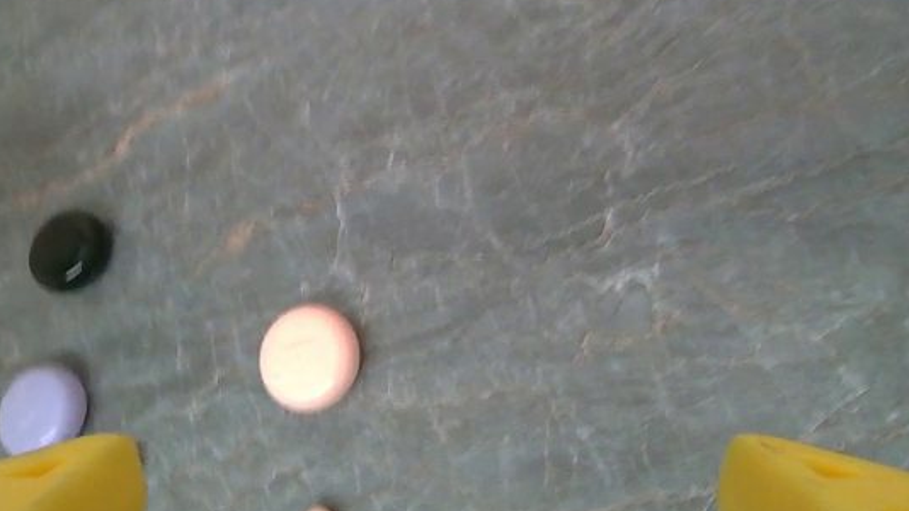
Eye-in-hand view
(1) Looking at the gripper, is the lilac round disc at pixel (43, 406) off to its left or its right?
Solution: left
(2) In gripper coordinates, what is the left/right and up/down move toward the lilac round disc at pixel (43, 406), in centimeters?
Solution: left: 20.2, then down: 17.0
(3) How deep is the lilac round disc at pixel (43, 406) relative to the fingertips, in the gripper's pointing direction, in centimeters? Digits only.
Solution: 19.9
